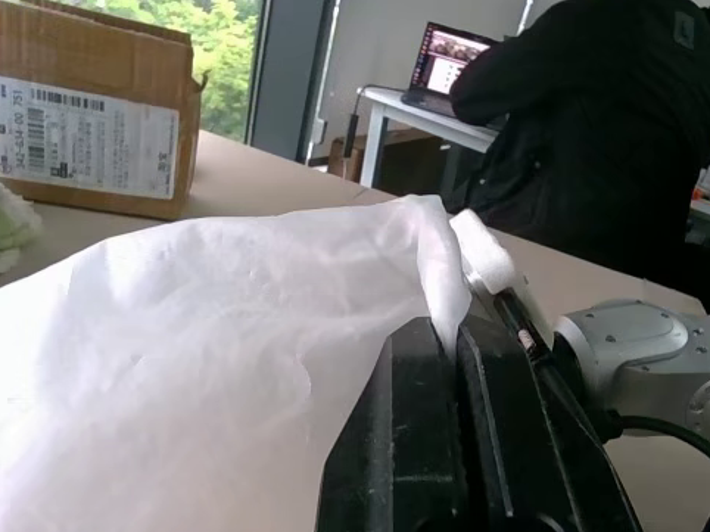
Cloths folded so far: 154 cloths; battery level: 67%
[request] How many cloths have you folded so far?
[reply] 154 cloths.
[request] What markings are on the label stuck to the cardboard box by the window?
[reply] It has printed barcodes, numbers and small text.
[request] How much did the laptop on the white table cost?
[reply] I can't tell from the photo.
[request] what is distance of the spot at pixel (40, 364) to the camera
[reply] Roughly 4.4 in.
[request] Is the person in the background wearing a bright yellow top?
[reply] No, the person's top is black.
[request] Which of the spot at pixel (142, 211) or the spot at pixel (399, 383) is the shorter distance from the camera?
[reply] The spot at pixel (399, 383).
[request] The spot at pixel (161, 98) to the white label at (83, 134), how far?
[reply] Roughly 2.4 in.
